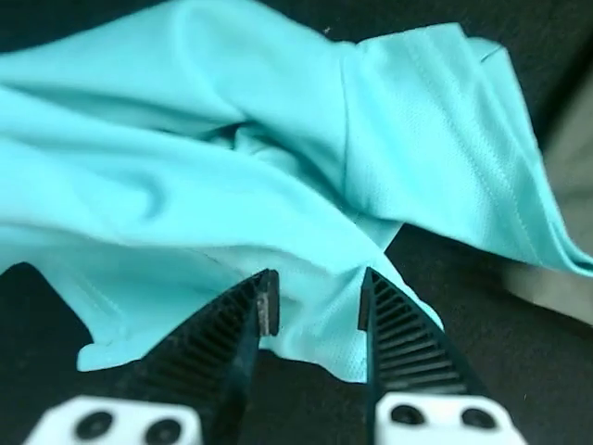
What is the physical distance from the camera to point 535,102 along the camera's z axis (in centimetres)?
17.8

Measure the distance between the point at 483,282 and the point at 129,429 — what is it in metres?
0.176

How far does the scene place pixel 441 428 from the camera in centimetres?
7.2

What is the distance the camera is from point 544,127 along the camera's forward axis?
181mm

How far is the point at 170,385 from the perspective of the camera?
0.281 ft

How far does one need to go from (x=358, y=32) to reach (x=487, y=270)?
0.403 feet

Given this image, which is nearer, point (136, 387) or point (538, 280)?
point (136, 387)

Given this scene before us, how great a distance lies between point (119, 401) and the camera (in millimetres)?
79

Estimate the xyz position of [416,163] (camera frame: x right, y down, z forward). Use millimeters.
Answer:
(47, -20, 160)

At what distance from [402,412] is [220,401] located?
0.035 meters

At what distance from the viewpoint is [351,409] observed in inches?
8.59

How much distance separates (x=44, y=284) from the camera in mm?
202

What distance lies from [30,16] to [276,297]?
0.151 m

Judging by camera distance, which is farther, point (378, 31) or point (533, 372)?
point (533, 372)

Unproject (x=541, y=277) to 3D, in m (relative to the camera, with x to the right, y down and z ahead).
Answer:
(0.104, 0.025, 0.176)

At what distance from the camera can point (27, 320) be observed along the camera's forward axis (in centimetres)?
20.6

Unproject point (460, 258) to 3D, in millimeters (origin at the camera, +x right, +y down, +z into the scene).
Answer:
(79, 20, 198)

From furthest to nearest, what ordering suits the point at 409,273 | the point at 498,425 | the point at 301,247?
the point at 409,273 > the point at 301,247 > the point at 498,425

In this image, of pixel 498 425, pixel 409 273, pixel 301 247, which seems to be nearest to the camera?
pixel 498 425

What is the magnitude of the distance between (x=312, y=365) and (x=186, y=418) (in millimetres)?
146

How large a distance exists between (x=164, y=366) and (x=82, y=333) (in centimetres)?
14.2

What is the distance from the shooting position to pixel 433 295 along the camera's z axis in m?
0.203

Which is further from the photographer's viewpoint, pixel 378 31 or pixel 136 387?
pixel 378 31
